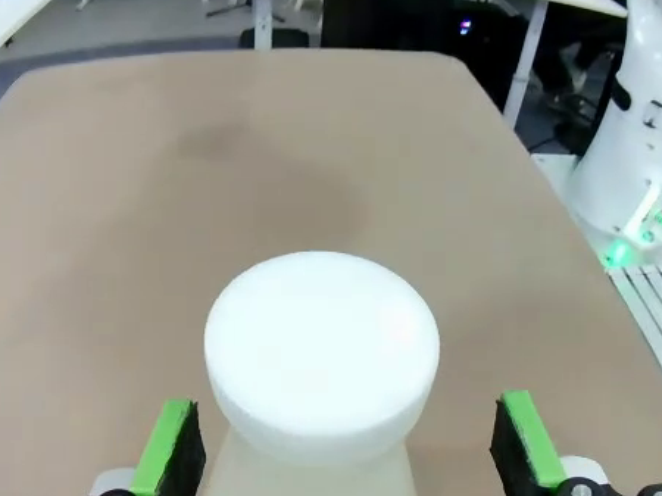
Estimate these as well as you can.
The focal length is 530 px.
Query: Distance of point (97,311) relative to point (289,118) (centimetres)?
Result: 28.5
Query: What depth would a depth sensor at the camera report for point (289,118) (centimetres)?
Result: 52.6
Query: depth from camera for point (577,352)
(in centimetres)
Result: 32.5
Query: Which sits in front relative to the camera, point (97,311) or point (255,477)?
Result: point (255,477)
